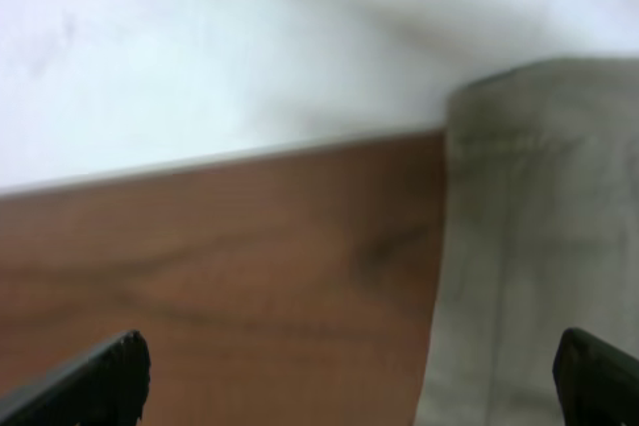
Figure out the distance from the fingertips to the khaki-grey garment located at (602, 242).
A. 13.9 cm
B. 21.7 cm
C. 8.9 cm
B
